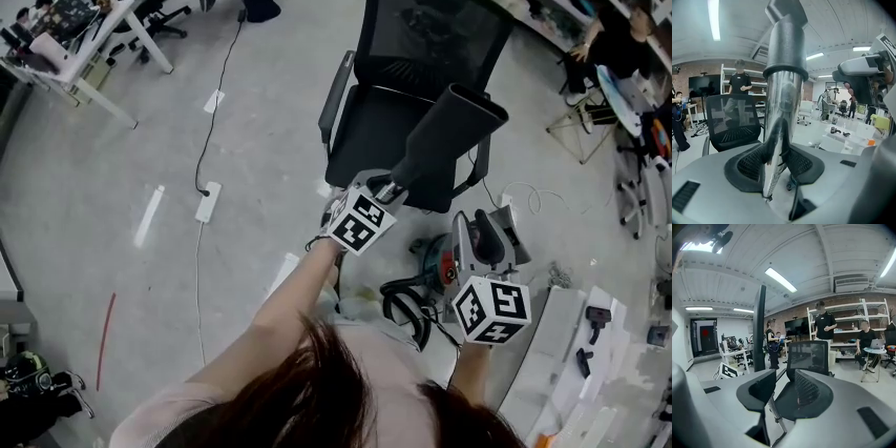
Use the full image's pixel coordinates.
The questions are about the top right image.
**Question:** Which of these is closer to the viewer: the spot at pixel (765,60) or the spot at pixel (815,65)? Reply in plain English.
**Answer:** It's the spot at pixel (765,60).

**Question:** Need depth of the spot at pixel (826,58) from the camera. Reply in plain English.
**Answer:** Roughly 2.69 m from the viewpoint.

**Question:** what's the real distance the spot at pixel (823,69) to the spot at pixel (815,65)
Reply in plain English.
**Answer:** That's roughly 0.86 m.

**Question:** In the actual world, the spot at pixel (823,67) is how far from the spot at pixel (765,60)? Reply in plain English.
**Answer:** Just about 3.79 m.

